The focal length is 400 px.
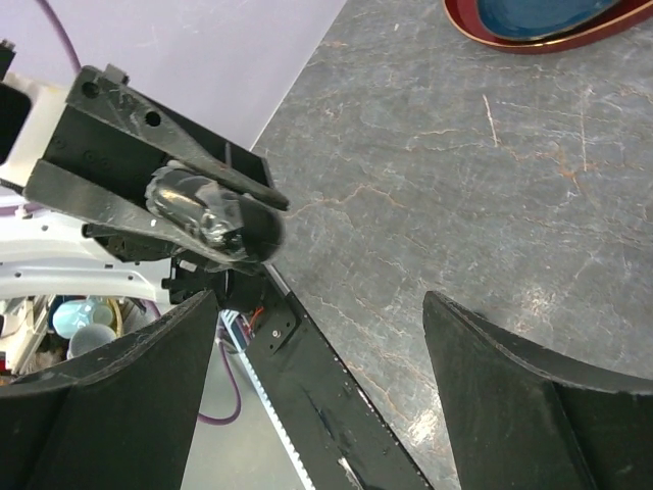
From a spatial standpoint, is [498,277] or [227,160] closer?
[227,160]

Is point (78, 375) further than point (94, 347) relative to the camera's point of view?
No

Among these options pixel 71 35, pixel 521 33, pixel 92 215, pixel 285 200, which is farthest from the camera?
pixel 71 35

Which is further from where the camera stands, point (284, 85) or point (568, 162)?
point (284, 85)

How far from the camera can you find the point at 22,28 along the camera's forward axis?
1.752ft

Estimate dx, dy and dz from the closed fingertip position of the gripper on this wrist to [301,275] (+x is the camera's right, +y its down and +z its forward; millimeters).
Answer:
(-30, 19, 400)

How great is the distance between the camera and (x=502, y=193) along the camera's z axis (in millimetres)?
395

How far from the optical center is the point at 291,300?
1.788 ft

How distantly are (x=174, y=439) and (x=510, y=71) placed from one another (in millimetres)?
465

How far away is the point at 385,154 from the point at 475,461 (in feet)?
1.46

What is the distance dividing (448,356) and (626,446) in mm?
66

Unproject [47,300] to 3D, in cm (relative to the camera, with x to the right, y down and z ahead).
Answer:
(-80.5, 15.9, 114.7)

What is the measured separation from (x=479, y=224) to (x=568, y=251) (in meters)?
0.09

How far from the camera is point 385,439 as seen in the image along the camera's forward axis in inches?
15.85

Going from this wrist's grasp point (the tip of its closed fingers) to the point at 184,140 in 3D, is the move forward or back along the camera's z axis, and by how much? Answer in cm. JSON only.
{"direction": "forward", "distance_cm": 3.5}

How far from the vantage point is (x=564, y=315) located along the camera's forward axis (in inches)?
13.03

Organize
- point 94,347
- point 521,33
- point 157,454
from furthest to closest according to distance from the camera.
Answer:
1. point 94,347
2. point 521,33
3. point 157,454

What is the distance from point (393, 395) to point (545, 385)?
369 millimetres

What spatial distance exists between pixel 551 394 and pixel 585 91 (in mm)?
403

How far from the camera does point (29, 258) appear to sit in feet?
1.20

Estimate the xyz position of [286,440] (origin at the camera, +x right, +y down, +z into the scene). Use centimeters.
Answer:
(-4.7, 23.6, 48.2)

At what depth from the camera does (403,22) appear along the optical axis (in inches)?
21.74

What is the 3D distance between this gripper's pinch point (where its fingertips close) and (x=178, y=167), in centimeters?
8.8

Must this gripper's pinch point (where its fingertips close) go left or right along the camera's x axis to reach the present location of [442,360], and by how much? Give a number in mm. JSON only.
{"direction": "right", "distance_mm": 39}

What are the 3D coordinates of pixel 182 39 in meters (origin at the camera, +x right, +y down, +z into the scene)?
(-0.228, -0.331, 0.633)

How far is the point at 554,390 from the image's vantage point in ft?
0.21

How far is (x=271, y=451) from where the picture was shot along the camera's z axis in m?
0.49
